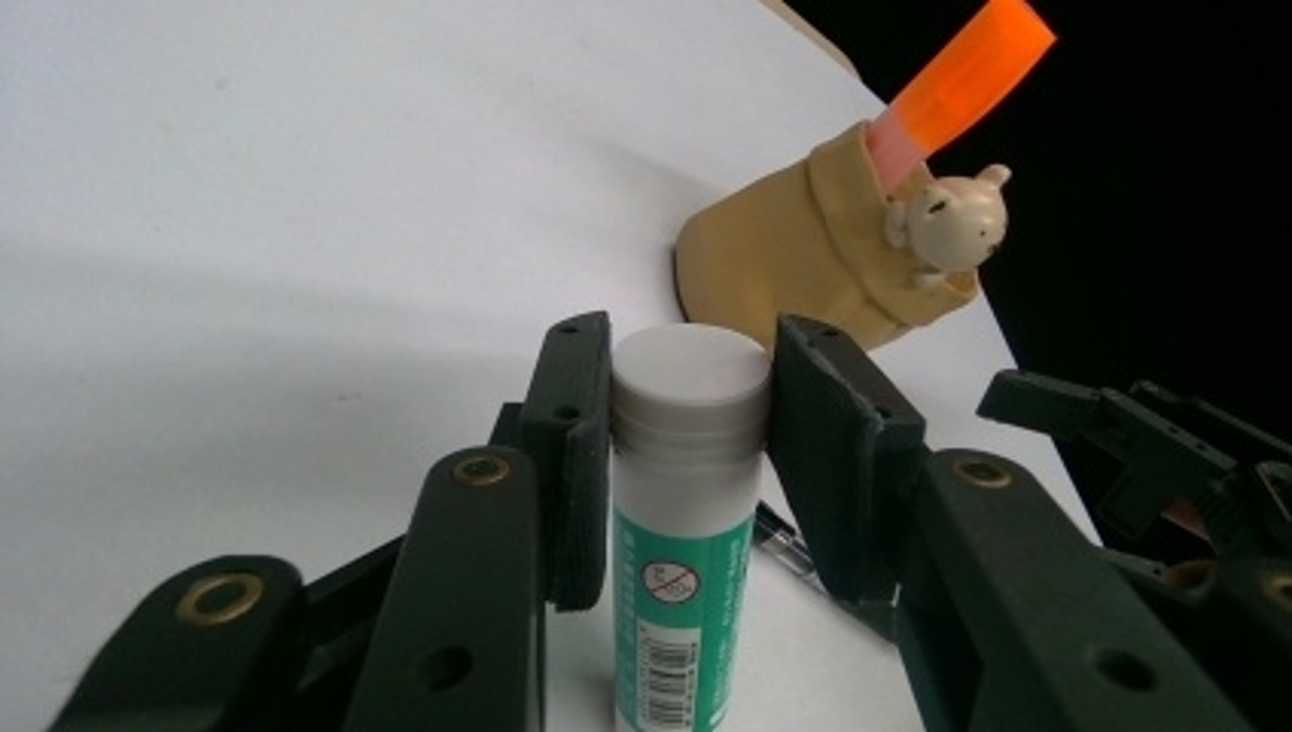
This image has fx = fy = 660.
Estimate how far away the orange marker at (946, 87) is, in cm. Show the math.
Actual size ≈ 2.0 cm
Edges: (926, 67), (976, 117)
Size in the image = √((976 - 926)² + (117 - 67)²) = 71 px
Distance = focal length × actual size / size in the image = 660 × 2.0 / 71 = 18.6 cm
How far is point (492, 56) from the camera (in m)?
0.226
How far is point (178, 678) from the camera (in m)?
0.047
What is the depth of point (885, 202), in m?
0.190
